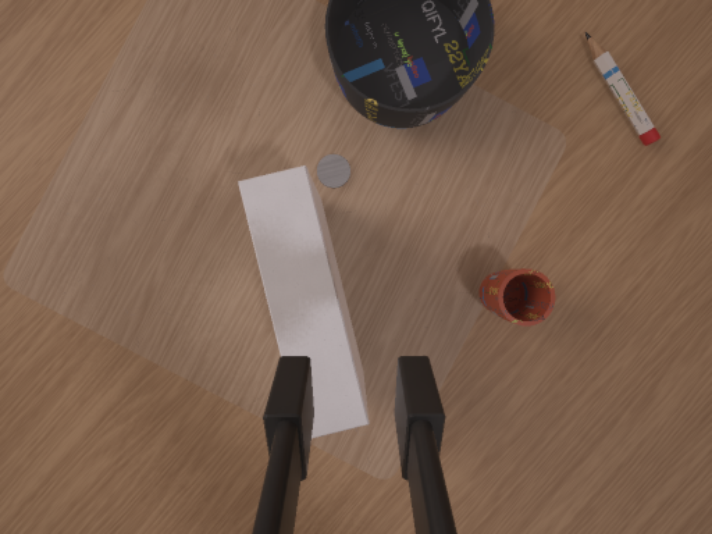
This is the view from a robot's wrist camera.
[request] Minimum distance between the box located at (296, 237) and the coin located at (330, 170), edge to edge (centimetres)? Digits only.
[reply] 1.1
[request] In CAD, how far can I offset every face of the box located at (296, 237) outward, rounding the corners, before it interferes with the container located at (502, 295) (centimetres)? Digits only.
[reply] 9.7
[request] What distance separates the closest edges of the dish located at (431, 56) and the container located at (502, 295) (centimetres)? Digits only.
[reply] 11.8
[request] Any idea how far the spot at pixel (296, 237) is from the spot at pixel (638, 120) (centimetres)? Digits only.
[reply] 27.4
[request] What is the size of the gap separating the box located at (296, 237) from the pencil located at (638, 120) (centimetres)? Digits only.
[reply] 23.2
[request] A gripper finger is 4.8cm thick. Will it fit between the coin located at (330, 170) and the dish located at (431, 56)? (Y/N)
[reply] N
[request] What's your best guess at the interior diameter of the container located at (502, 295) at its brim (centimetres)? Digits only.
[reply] 3.1
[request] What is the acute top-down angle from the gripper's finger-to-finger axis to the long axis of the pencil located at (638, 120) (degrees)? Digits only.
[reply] 58
